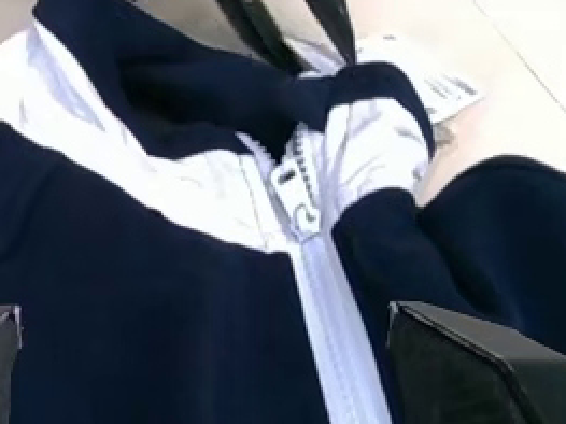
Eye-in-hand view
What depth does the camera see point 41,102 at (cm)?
Depth: 26.2 centimeters.
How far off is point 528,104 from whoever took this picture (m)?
The depth is 0.415 meters.
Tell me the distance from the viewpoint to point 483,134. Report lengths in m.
Roughly 0.386 meters from the viewpoint.
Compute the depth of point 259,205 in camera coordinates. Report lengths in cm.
Point 259,205 sits about 26.3 centimeters away.
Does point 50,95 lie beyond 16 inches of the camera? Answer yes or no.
no
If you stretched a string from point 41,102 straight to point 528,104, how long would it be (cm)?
Around 24.2 centimeters.
